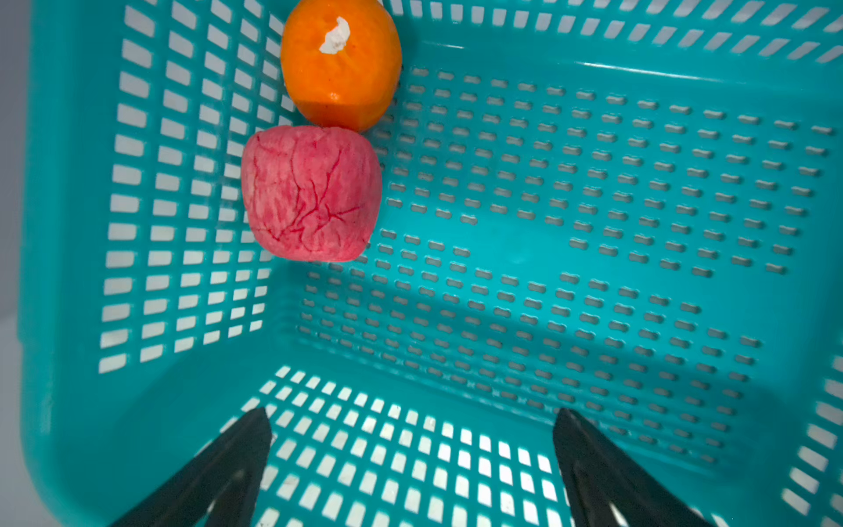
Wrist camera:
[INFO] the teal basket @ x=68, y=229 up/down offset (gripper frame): up: 2 inches
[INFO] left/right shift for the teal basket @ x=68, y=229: left: 5 inches
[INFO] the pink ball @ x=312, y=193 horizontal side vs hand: left
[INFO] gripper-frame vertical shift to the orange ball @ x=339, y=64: up: 4 inches
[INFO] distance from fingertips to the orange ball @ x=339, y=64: 6 inches
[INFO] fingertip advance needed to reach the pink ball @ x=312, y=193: 3 inches
